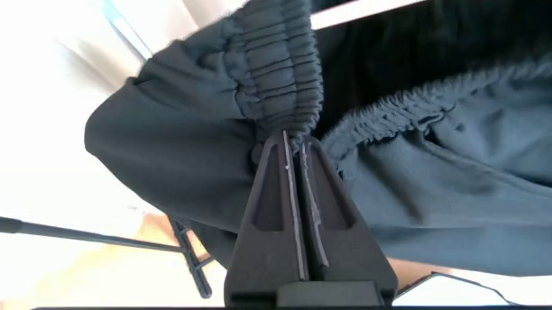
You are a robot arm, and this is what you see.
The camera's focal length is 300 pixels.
sensor-to-point at (x=80, y=13) distance = 0.50m
depth of the point at (x=74, y=50) = 0.56m
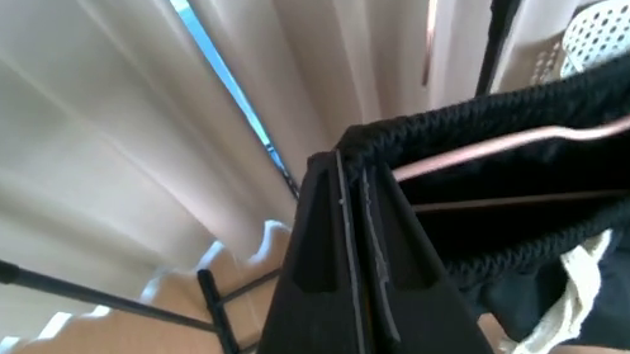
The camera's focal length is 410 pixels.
sensor-to-point at (x=266, y=183) distance = 1.05m
depth of the point at (x=298, y=99) = 0.89m
